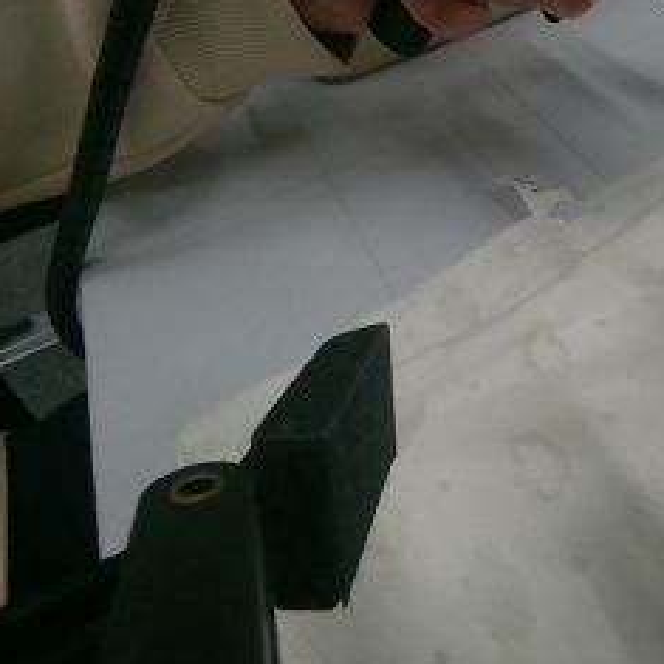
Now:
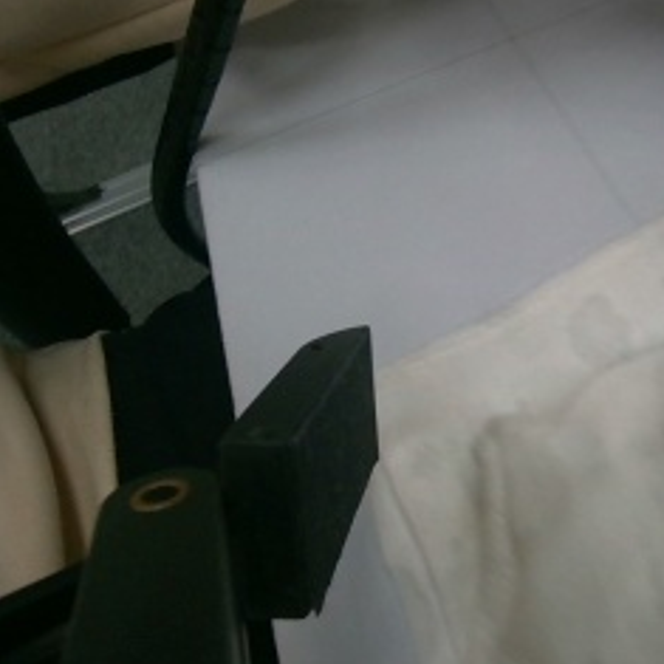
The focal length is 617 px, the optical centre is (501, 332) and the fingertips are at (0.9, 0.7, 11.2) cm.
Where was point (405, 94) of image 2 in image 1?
[247, 218]
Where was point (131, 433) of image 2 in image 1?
[25, 513]
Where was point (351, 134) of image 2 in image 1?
[204, 249]
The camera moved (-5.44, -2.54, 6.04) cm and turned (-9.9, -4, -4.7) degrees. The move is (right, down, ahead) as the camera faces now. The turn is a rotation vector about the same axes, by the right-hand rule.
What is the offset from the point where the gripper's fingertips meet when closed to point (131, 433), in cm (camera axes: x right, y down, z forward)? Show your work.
Match in image 1: (25, 513)
Lens distortion: small
Corrected for the turn = (25, 513) rotated by (9.9, 4, 4.7) degrees = (95, 362)
Shift in y = 362 - 433 = -71 px
Pixels from centre = 362 - 332 = 30 px
Depth = (focal length * move down - pixels from centre * move ahead) / shift = (617 * (-2.54) - 30 * 6.04) / (-71) = (-1567.18 - 181.2) / (-71) = -1748.38 / (-71) = 24.6 cm
Right of the camera ~ -14.9 cm
Down from the camera ~ 4.1 cm
From the fingertips = (right, down, depth) - fingertips = (-14.9, 4.1, 24.6) - (0.9, 0.7, 11.2) = (-15.8, 3.4, 13.4) cm
Between the fingers? no
